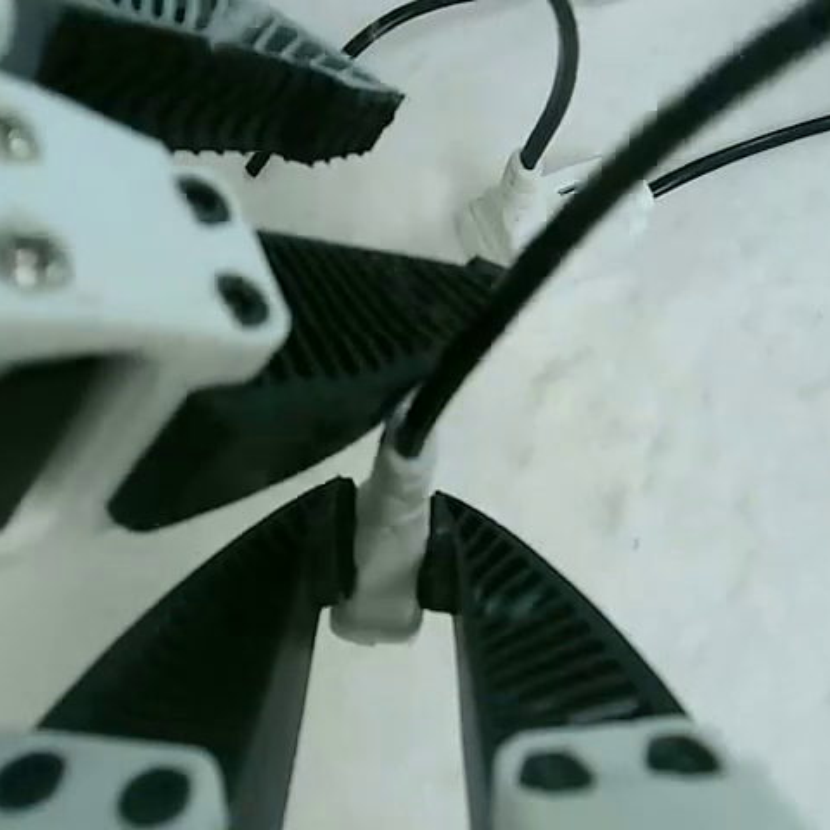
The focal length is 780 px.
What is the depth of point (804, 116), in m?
0.262
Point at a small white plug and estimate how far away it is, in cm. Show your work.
Location: (383, 612)
Edge pixels: (356, 525), (425, 540)
Span in pixels = sqrt((425 - 356)^2 + (540 - 525)^2) = 71 px
True span ≈ 1.1 cm
Depth = focal length * true span / span in pixels = 780 * 1.1 / 71 = 12.1 cm
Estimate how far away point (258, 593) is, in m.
0.105
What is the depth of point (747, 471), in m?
0.230
